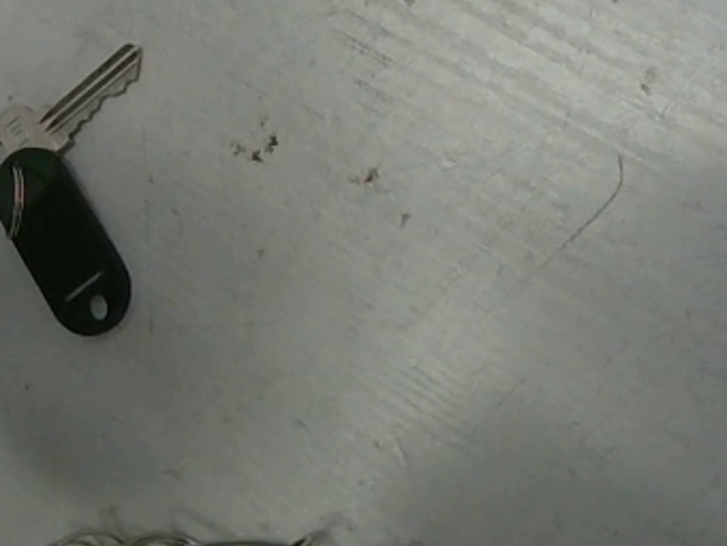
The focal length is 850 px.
Of pixel (118, 217) and pixel (351, 41), the more distant from the viewpoint is pixel (118, 217).
From where the picture was taken, pixel (713, 332) is about 14.8 centimeters away.
Measured point to point, pixel (240, 178) and pixel (601, 125) are 7.3 centimeters apart.
Of pixel (257, 412) and pixel (601, 125), the lower depth value goes to pixel (601, 125).
Pixel (240, 178) sits 17.5 centimeters from the camera.
From the lens, pixel (640, 11) is about 14.3 centimeters away.
